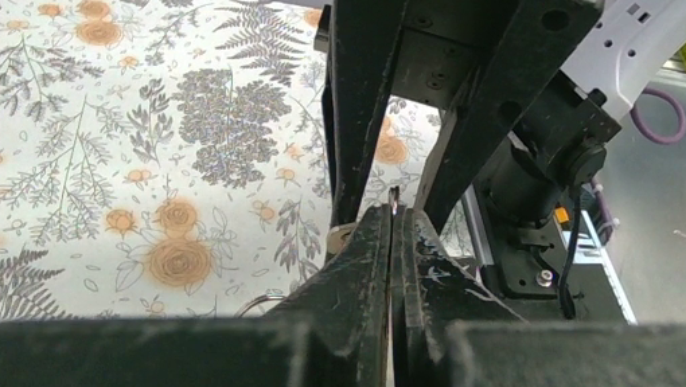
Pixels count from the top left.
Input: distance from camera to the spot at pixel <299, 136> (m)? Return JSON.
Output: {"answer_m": 0.541}
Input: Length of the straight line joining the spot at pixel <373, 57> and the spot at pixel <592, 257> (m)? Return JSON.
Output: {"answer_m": 0.424}
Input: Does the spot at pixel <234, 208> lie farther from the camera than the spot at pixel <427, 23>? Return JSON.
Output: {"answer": true}
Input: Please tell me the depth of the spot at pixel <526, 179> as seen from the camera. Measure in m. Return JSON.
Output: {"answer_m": 0.475}
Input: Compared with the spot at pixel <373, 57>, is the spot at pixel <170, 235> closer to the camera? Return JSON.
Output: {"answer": false}
